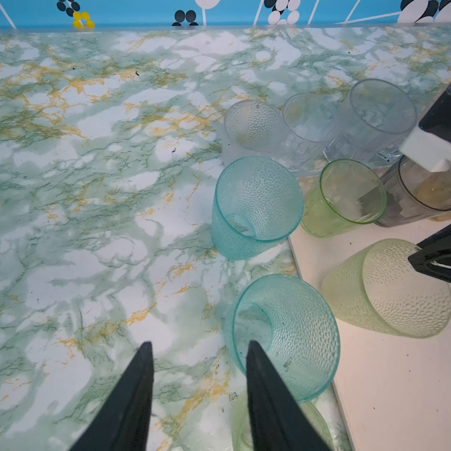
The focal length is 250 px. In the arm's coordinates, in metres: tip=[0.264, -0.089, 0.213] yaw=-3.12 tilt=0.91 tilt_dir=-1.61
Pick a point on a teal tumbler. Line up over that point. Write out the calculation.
Teal tumbler: at (259, 196)
Spot straight below the gripper: (182, 343)
Offset right in the picture ≈ 0.083 m
Offset up in the picture ≈ 0.140 m
Picture right, in the arm's axes = (cos(yaw), sin(yaw)) = (cos(-3.12), sin(-3.12)) = (-1.000, -0.022)
Picture up, in the arm's axes = (-sin(yaw), cos(yaw)) = (0.022, -1.000)
Move = offset right × picture right + offset up × picture up = 0.083 × (-1.000, -0.022) + 0.140 × (0.022, -1.000) = (-0.080, -0.142) m
Goal = tip + move = (0.264, -0.089) + (-0.080, -0.142) = (0.184, -0.231) m
Distance to move = √((-0.080)² + (-0.142)²) = 0.163 m
Lined up already (within 0.02 m)? 0.163 ≥ 0.02, so no
